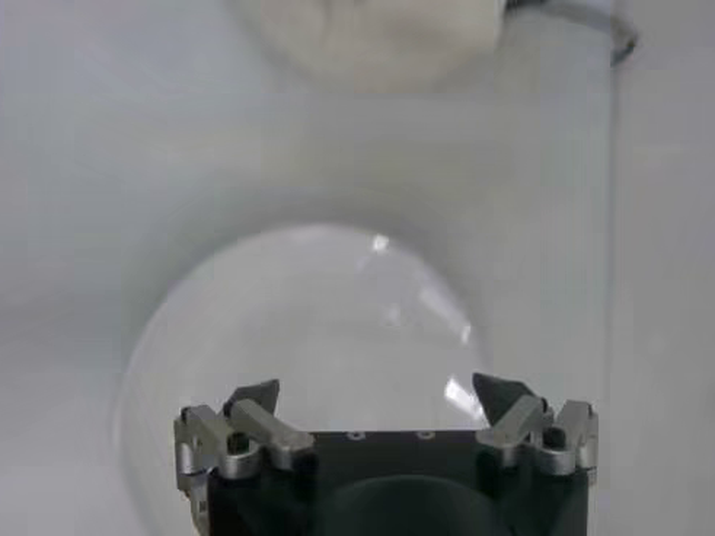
Q: How far apart, point to point, are point (x=241, y=156) and point (x=538, y=42)?
A. 969 mm
B. 337 mm
C. 571 mm
A: B
Q: Which is farther out, point (x=15, y=64) or point (x=538, y=42)?
A. point (x=538, y=42)
B. point (x=15, y=64)
A: A
Q: What depth does the camera see point (x=508, y=117) at?
A. 5027 mm
B. 495 mm
C. 1072 mm
D. 2321 mm
A: B
Q: camera to point (x=241, y=156) distance pls
A. 415 mm
B. 201 mm
A: A
Q: What's the spatial distance between point (x=105, y=45) and point (x=508, y=117)?
A. 374 mm
B. 218 mm
A: A
Q: depth from camera for point (x=93, y=458)
A. 371 mm
B. 1127 mm
C. 647 mm
A: A
